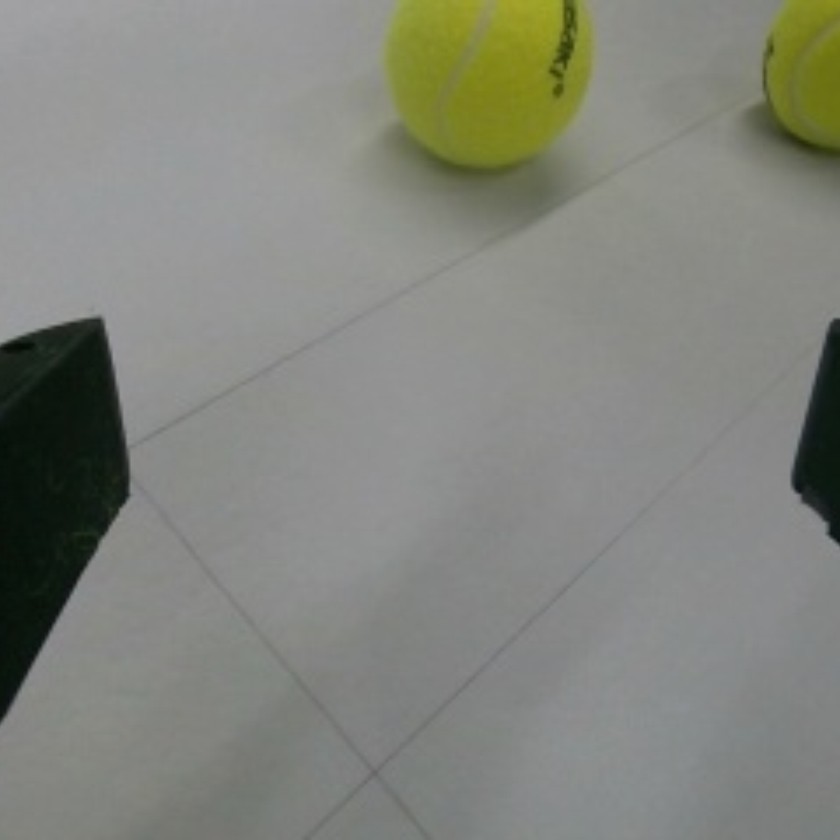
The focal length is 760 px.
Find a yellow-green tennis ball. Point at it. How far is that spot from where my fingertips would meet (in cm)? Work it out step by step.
Where the fingertips would meet: at (446, 387), depth ~ 10.8 cm
Yellow-green tennis ball: at (488, 57), depth ~ 22.0 cm
Ahead = object depth - fingertip depth = 22.0 - 10.8 = 11.2 cm
Right of the fingertips ~ 1.7 cm
Down from the fingertips ~ -10.1 cm
Distance = sqrt(ahead**2 + right**2 + down**2) = sqrt(11.2**2 + 1.7**2 + (-10.1)**2) = 15.2 cm
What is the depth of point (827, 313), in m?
0.242
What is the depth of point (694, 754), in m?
0.153
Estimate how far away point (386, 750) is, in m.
0.146
